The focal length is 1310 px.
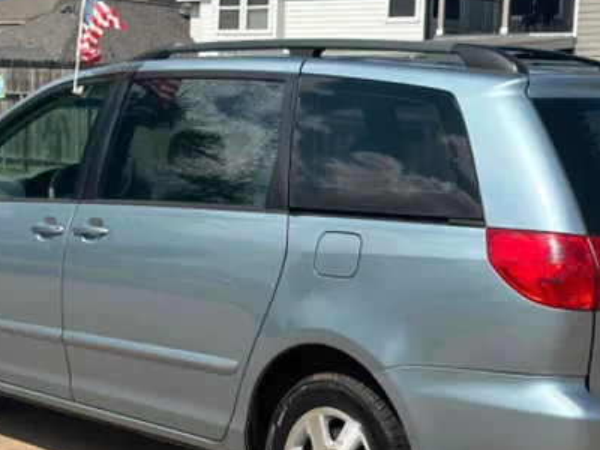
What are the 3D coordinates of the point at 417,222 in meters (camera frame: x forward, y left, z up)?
(4.29, -0.39, 0.01)

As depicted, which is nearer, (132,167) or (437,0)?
(132,167)

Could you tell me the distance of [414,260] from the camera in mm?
4216

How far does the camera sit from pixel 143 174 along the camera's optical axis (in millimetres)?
5349

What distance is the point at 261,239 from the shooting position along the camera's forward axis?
4.73 m

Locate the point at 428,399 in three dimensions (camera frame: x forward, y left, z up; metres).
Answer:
(4.13, -0.41, -0.55)

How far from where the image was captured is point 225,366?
15.8 feet

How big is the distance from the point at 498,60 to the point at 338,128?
0.64 m

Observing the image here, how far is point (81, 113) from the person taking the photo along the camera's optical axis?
5.76 metres

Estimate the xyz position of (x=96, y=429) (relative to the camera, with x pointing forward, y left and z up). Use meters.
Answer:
(6.48, 1.00, -1.01)

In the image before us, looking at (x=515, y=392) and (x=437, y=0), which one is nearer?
(x=515, y=392)

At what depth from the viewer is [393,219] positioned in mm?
4362

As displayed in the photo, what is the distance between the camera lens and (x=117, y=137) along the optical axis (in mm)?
5507

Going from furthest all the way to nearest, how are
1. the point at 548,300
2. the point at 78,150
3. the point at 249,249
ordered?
the point at 78,150 → the point at 249,249 → the point at 548,300

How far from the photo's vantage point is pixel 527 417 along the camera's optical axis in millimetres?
3932

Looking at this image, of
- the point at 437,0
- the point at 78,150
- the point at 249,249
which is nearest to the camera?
the point at 249,249

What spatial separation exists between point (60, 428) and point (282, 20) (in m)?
33.5

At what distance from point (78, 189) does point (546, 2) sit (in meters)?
28.9

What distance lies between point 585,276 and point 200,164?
1.79m

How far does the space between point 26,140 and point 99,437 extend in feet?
4.79

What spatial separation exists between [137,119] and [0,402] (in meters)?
2.26

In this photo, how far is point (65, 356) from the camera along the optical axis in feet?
18.0

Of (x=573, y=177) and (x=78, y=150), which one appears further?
(x=78, y=150)
